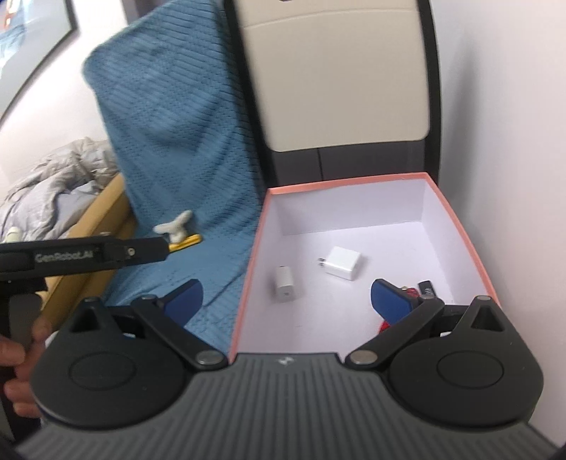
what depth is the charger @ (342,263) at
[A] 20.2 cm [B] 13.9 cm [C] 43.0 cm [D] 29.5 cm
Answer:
C
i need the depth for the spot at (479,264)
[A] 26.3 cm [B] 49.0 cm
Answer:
A
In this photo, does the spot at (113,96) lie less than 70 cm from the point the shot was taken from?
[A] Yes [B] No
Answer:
A
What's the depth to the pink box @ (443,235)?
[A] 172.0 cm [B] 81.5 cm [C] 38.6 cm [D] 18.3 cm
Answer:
C
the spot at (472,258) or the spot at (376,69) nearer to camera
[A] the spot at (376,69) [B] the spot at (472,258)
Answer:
B
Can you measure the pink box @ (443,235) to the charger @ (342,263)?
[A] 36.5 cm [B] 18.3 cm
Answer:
B
